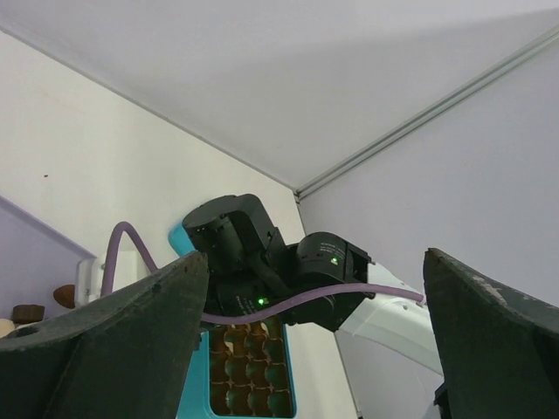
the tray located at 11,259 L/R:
Left.
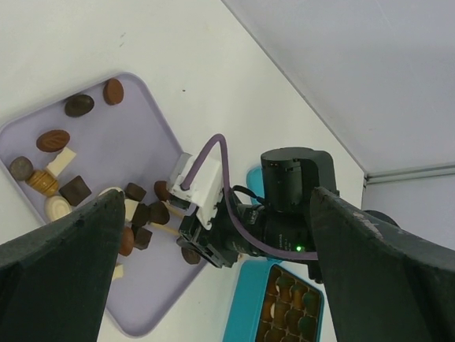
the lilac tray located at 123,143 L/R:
Left.
